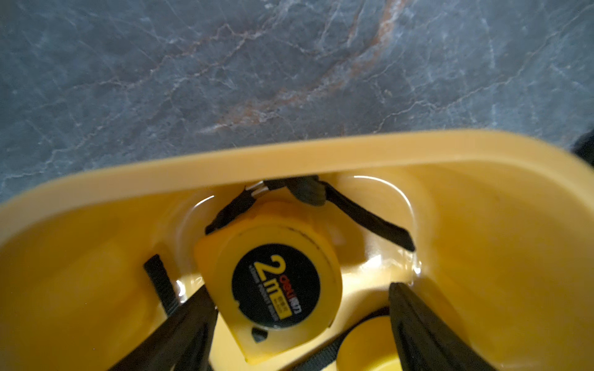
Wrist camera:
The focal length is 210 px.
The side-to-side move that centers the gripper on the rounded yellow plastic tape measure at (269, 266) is eleven millimetres to the left.
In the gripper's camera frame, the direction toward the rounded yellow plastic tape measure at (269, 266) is up.
